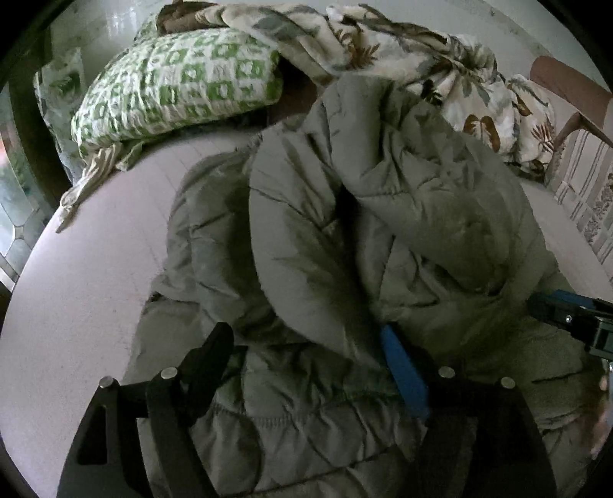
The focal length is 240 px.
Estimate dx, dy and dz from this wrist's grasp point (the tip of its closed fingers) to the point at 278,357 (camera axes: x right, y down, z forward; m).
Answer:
(-0.016, 0.023, 0.005)

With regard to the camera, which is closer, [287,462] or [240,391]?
[287,462]

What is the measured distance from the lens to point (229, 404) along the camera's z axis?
116 millimetres

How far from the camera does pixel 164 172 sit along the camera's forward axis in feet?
1.083

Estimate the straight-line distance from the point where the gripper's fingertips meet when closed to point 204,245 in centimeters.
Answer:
7.6

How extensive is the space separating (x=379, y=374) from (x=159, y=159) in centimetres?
47.4

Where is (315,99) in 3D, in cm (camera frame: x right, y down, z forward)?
(1.9, -31.5, 37.6)

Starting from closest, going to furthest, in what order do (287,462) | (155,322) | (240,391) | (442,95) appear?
(287,462) → (240,391) → (155,322) → (442,95)

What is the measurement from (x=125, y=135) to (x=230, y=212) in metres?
0.428

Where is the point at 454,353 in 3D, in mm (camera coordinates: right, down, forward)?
(86, 52, 109)

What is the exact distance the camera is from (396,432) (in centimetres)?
10.7

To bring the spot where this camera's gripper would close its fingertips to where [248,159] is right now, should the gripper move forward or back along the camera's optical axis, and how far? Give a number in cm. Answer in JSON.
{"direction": "forward", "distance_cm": 10.2}

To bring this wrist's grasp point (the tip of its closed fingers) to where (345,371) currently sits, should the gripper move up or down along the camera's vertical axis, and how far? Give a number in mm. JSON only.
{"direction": "down", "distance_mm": 31}

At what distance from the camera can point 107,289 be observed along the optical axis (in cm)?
19.5

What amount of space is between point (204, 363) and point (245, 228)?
0.088 metres

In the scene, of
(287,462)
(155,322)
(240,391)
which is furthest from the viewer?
(155,322)

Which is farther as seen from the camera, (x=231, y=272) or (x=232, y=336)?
(x=231, y=272)

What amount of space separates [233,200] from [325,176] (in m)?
0.064

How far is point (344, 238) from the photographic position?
0.129 m

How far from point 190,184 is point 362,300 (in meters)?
0.191

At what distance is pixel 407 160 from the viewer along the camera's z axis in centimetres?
11.9

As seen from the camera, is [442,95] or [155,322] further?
[442,95]

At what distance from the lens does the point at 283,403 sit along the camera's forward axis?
0.119 m

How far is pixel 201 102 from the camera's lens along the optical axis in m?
0.302

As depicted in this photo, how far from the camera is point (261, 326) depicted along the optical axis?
129 millimetres

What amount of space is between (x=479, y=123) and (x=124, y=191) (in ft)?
2.407

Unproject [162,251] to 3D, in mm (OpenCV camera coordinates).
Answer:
(-161, -13, 231)
